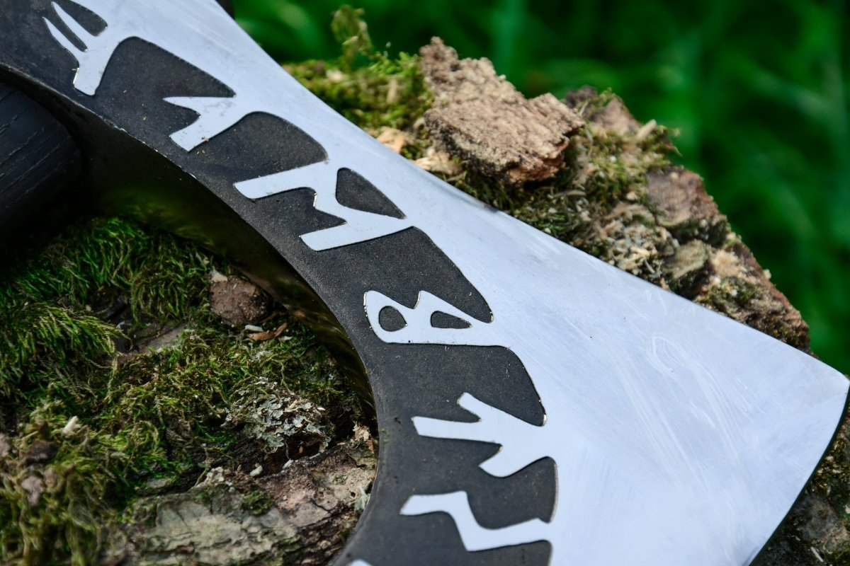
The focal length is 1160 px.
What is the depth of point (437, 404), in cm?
19.8
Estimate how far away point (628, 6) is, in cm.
31.6
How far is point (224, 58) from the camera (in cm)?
22.0
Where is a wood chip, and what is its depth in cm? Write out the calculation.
Position in the image: (494, 118)
Edge pixels: (421, 68), (561, 164)
Size in pixels = sqrt((561 - 421)^2 + (164 - 68)^2) = 170 px
True size: about 3.4 cm
Distance = focal length * true size / size in pixels = 1160 * 3.4 / 170 = 23.2 cm
